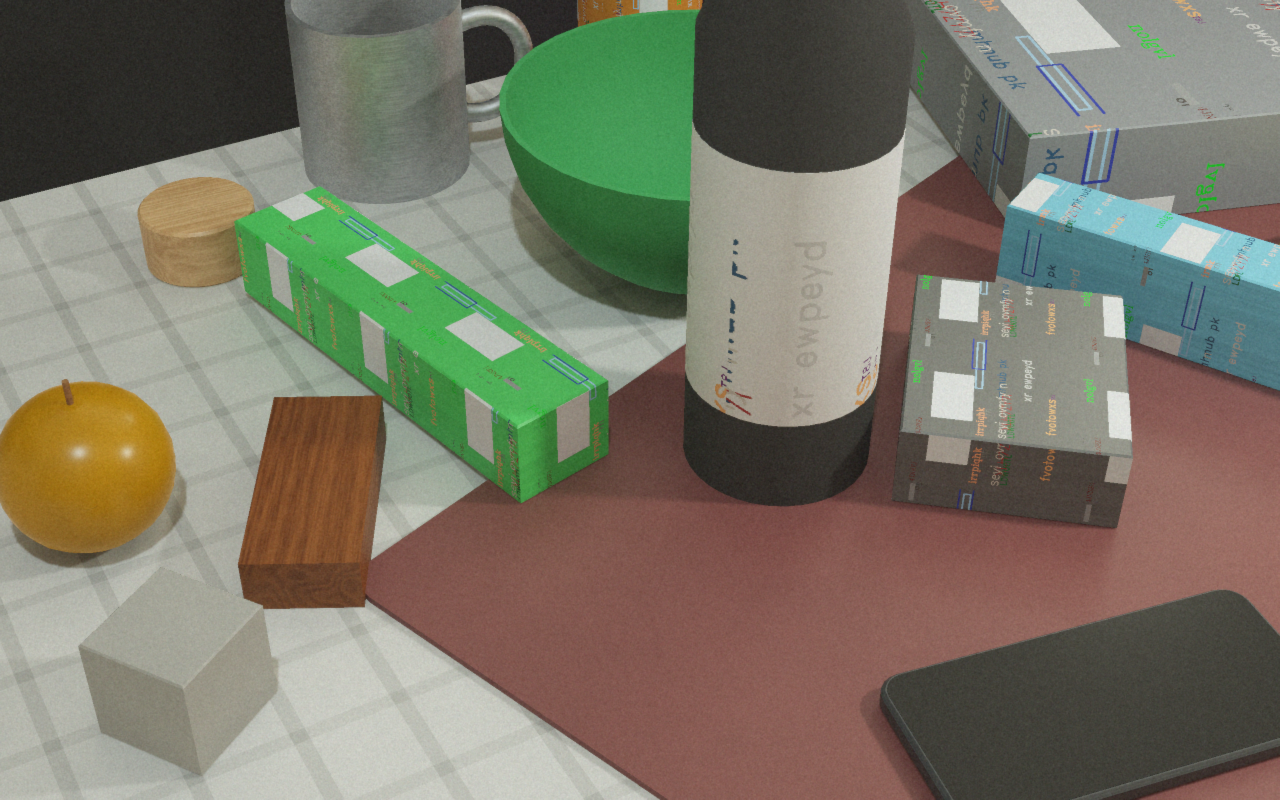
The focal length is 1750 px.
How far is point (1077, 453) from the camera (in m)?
0.661
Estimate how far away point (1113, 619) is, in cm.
62.8
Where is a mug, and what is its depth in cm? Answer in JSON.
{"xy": [388, 93], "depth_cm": 83.7}
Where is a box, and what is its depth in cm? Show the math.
Position in the image: (426, 342)
Opposite edges: (378, 393), (463, 283)
Span in pixels = √((463 - 378)² + (393 - 283)²) = 139 px
Actual span ≈ 5.8 cm
Distance from the camera = focal length · actual span / span in pixels = 1750 · 5.8 / 139 = 73.0 cm
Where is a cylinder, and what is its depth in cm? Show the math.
Position in the image: (194, 230)
Opposite edges: (141, 232), (235, 232)
Span in pixels = 235 - 141 = 94 px
Actual span ≈ 4.3 cm
Distance from the camera = focal length · actual span / span in pixels = 1750 · 4.3 / 94 = 80.1 cm
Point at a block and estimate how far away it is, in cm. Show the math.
Position in the image: (314, 503)
Opposite edges: (253, 493), (376, 508)
Span in pixels = √((376 - 253)² + (508 - 493)²) = 124 px
Actual span ≈ 4.7 cm
Distance from the camera = focal length · actual span / span in pixels = 1750 · 4.7 / 124 = 66.3 cm
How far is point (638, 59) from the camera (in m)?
0.866
